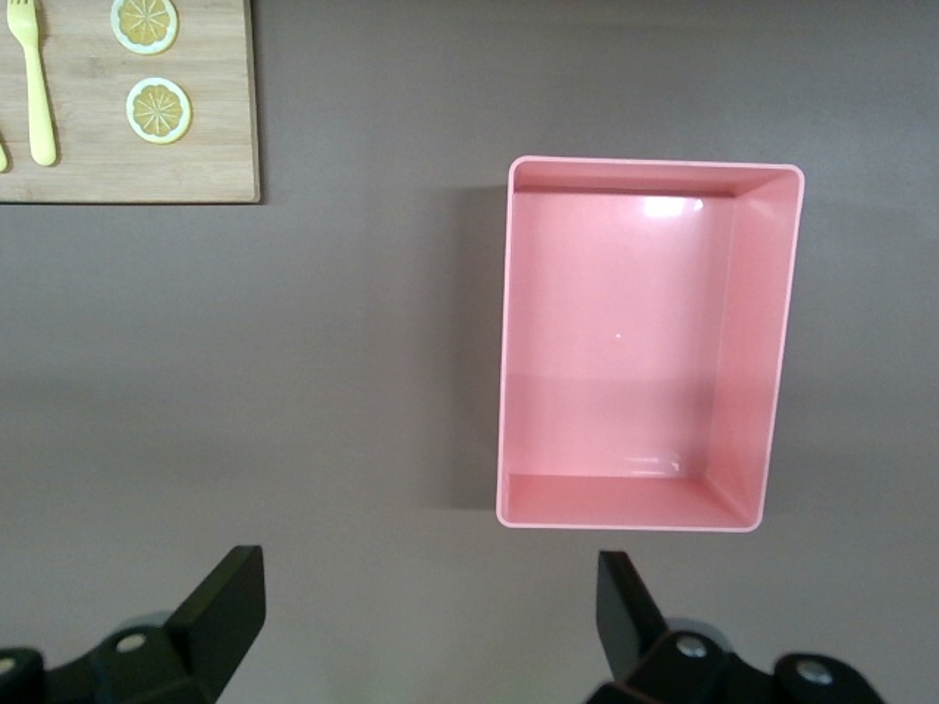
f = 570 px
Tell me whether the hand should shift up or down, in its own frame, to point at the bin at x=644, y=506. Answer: Down
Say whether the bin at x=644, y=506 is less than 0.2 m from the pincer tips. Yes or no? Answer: No
